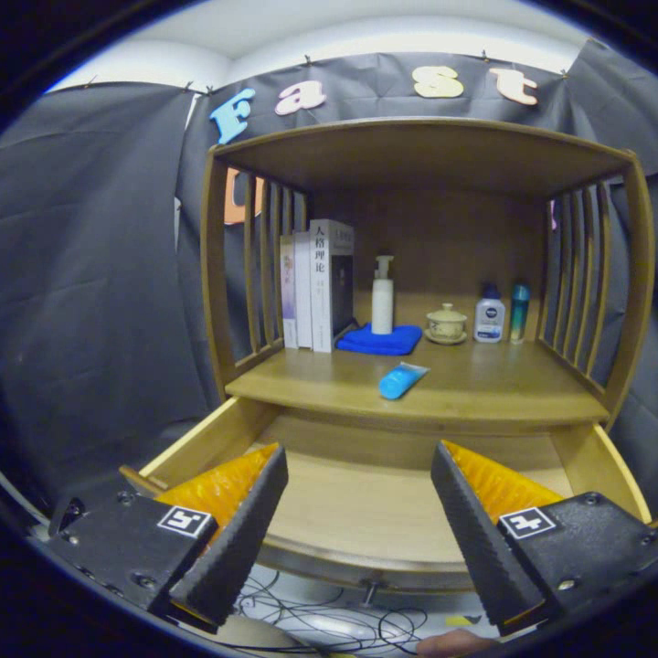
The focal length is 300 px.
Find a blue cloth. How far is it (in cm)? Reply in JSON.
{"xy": [360, 341], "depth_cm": 54.3}
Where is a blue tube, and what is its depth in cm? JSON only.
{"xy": [405, 376], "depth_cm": 37.2}
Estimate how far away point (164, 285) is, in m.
0.937
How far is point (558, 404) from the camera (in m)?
0.309
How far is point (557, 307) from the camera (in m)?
0.481
